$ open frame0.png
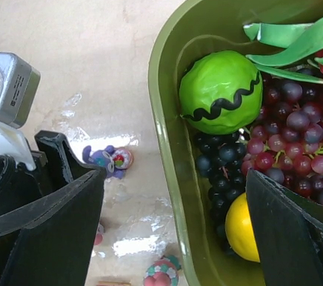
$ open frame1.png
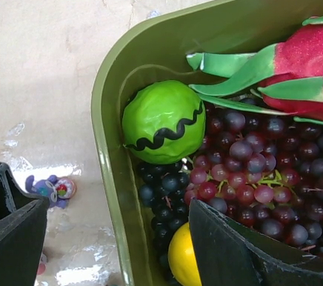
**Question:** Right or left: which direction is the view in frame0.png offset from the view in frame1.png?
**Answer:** left

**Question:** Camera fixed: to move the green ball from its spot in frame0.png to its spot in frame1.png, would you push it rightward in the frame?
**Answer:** no

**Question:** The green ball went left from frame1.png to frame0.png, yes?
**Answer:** no

